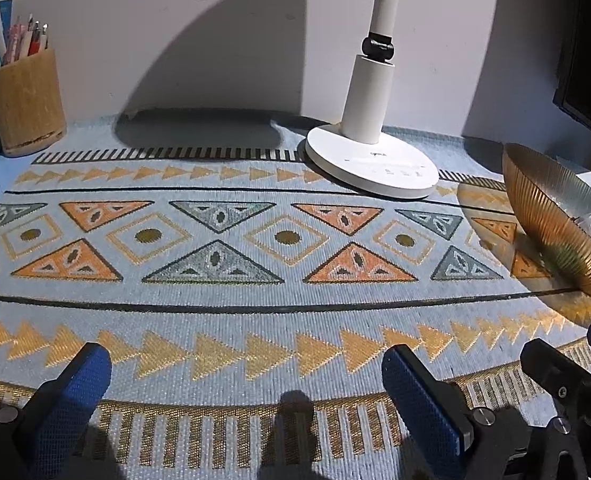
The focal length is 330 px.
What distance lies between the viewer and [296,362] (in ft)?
0.516

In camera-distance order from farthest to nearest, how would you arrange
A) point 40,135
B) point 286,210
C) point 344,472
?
point 40,135
point 286,210
point 344,472

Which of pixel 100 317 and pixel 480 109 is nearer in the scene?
pixel 100 317

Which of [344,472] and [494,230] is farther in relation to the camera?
[494,230]

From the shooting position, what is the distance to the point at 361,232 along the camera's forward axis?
0.256 metres

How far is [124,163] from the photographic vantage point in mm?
284

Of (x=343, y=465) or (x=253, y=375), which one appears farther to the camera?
(x=253, y=375)

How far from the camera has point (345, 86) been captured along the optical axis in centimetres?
39.7

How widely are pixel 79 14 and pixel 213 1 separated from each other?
16.9cm

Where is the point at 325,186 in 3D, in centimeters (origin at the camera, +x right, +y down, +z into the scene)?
(2.9, -5.0, 30.4)

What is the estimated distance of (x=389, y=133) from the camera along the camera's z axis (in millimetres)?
442

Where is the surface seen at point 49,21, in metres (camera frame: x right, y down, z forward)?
(-0.292, -0.286, 0.250)

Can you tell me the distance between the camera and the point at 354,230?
25.5cm

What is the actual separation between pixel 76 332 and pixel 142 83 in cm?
33.3

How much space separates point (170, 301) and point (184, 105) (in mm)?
304

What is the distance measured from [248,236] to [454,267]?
167 mm

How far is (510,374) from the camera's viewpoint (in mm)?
168

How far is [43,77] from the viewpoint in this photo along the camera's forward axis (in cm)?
25.5

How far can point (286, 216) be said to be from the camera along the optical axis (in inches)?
10.01

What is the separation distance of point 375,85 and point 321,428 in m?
0.328

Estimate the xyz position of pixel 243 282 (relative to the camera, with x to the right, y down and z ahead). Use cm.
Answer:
(-3.1, 2.6, 19.4)

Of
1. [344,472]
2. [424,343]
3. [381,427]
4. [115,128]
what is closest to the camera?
[344,472]

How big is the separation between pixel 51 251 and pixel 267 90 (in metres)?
0.320
